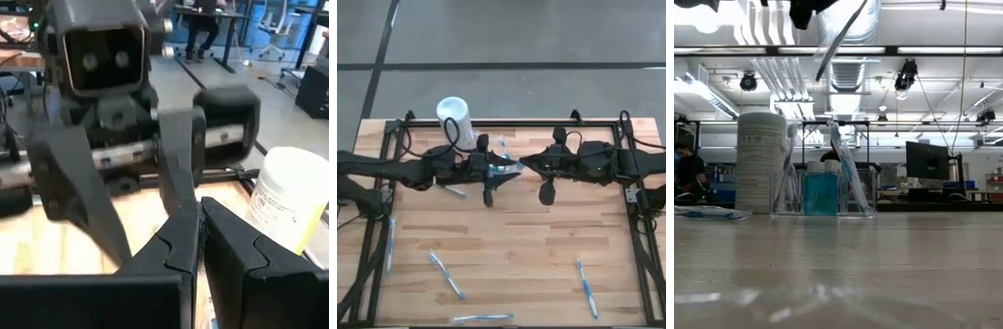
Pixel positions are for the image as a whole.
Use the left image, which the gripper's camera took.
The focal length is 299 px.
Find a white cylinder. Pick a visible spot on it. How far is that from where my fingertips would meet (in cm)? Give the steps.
Where the fingertips would meet: pixel (204, 213), depth ≈ 10.9 cm
White cylinder: pixel (292, 196), depth ≈ 40.2 cm
Ahead = object depth - fingertip depth = 40.2 - 10.9 = 29.3 cm
Right of the fingertips ≈ 14.7 cm
Down from the fingertips ≈ 2.8 cm
Total distance = √(ahead² + right² + down²) = √(29.3² + 14.7² + 2.8²) = 32.9 cm
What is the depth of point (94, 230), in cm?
13.2
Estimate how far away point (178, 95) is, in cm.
348.3
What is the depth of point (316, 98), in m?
3.30
